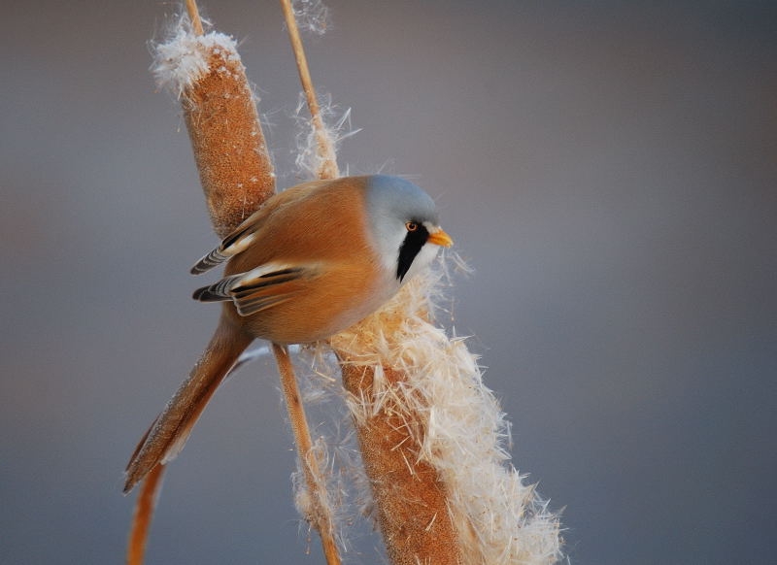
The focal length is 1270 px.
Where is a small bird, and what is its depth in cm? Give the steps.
Location: (299, 282)
Opposite edges: (124, 486), (410, 183)
Apparent size = sqrt((410 - 124)^2 + (486 - 183)^2) = 417 px
Real size: about 13.3 cm
Distance = focal length * real size / apparent size = 1270 * 13.3 / 417 = 40.5 cm
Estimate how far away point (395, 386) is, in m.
0.412
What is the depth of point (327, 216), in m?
0.405
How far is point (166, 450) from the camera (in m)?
0.405
